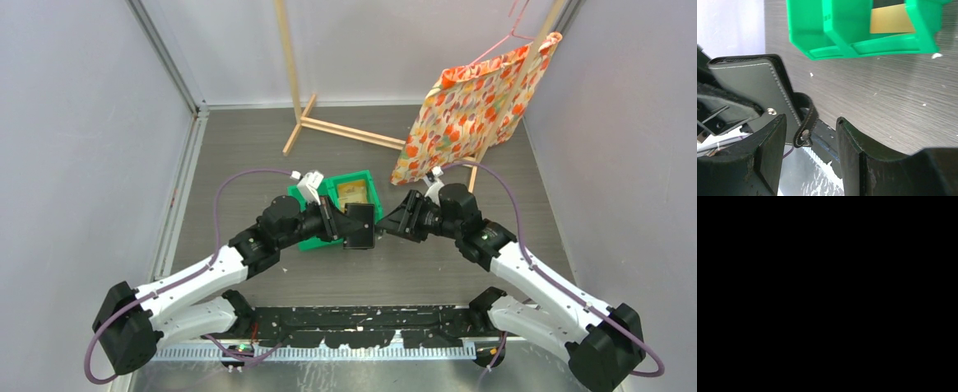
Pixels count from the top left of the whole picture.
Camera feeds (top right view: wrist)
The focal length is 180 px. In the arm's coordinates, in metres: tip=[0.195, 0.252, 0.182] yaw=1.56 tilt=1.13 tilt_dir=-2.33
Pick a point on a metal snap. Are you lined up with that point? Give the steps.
Metal snap: at (805, 134)
Where the gripper would land if lowered straight down: (919, 96)
Error right in the image ≈ -0.022 m
Error up in the image ≈ -0.022 m
Image right, in the arm's axes = (cos(yaw), sin(yaw)) = (cos(1.56), sin(1.56)) = (0.011, 1.000)
Image up, in the arm's axes = (-sin(yaw), cos(yaw)) = (-1.000, 0.011)
Move = error right × image right + error up × image up = -0.022 × (0.011, 1.000) + (-0.022) × (-1.000, 0.011) = (0.022, -0.022) m
Goal = tip + move = (0.195, 0.252) + (0.022, -0.022) = (0.217, 0.230) m
Distance to move = √(0.022² + (-0.022)²) = 0.031 m
Lined up (within 0.02 m)? 0.031 ≥ 0.02, so no
